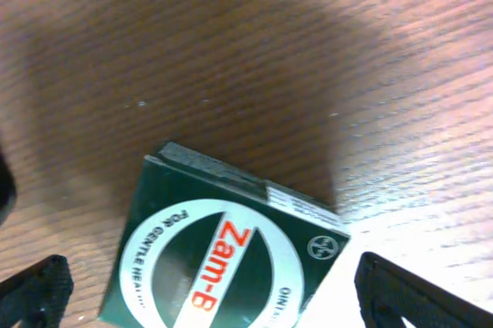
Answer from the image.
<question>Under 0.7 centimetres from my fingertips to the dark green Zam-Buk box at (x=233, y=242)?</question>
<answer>No</answer>
